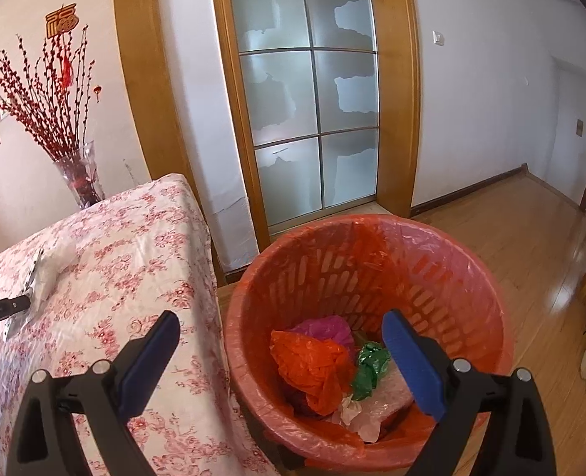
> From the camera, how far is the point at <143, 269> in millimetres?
roughly 267 millimeters
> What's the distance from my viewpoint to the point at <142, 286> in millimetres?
roughly 243 millimeters
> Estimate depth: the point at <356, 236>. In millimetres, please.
roughly 327 millimeters
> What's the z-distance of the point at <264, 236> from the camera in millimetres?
roughly 1223 millimeters
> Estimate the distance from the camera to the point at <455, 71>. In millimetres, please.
roughly 1163 millimeters
